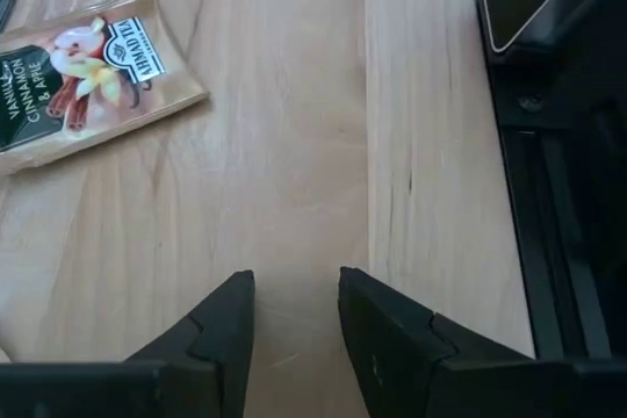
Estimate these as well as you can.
Quick check: fingertips to the tan sachet at (83, 76), along the approach axis, how far? The tan sachet at (83, 76): 5.1 cm.
Looking at the gripper, is the tan sachet at (83, 76) off to its left or its right? The tan sachet at (83, 76)? left.
How far in front of the end effector tip, along its axis, is the black frame rail at (556, 174)? 2.0 cm forward.
Does the hand have to go higher or lower in its camera image to point at the black frame rail at (556, 174)? Move the hand up.
Do I correct left or right to get aligned with the black frame rail at (556, 174)? That's right.
